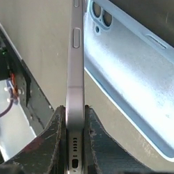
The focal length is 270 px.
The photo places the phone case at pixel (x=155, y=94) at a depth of 20.7cm.
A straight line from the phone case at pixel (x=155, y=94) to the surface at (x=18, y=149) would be 57.9cm long.
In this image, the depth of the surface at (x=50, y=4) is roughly 33.3cm.
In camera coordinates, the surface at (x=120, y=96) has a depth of 24.5cm.
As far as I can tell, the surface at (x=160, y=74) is 19.8cm from the camera.
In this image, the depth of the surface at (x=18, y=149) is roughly 71.4cm.
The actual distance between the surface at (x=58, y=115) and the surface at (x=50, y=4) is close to 23.8cm.
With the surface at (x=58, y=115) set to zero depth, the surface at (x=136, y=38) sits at 8.3cm.
